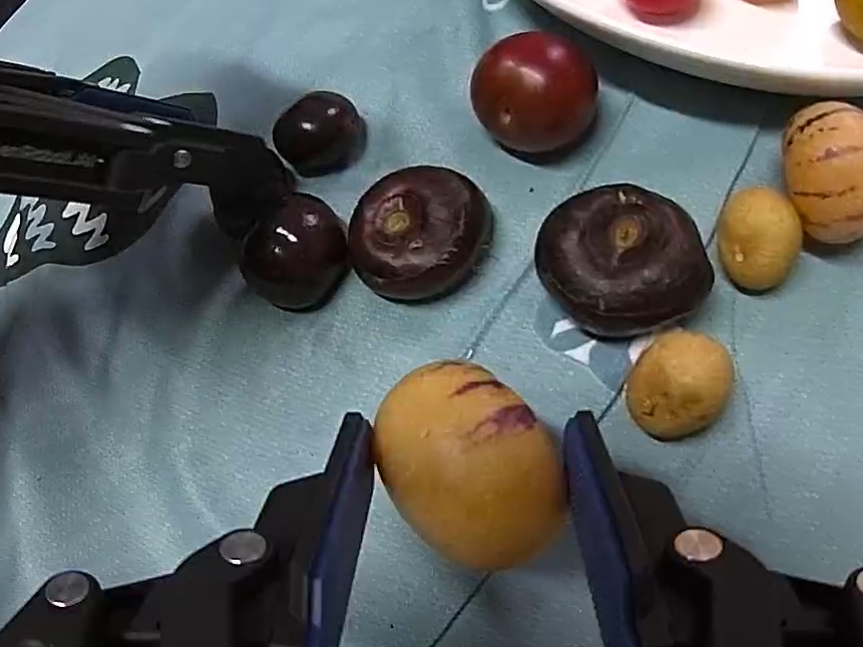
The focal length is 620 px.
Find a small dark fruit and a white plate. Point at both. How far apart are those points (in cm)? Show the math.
Small dark fruit: pixel (422, 228), depth ≈ 17.7 cm
White plate: pixel (790, 46), depth ≈ 19.3 cm
Difference across the image ≈ 14.8 cm
Depth difference = 19.3 - 17.7 = 1.6 cm
Total distance = √(difference across the image² + depth difference²) = √(14.8² + 1.6²) = 14.9 cm
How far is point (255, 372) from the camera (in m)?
0.185
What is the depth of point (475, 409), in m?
0.107
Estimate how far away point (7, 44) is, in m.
0.339
